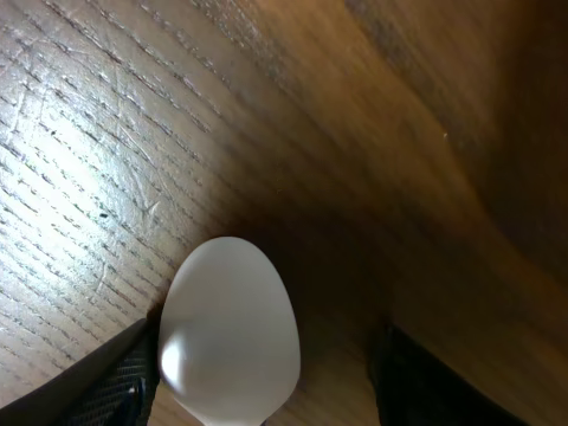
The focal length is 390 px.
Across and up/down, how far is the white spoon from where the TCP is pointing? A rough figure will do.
Left by 1 centimeter, up by 1 centimeter
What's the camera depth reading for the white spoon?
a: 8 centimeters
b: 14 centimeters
a: 8 centimeters
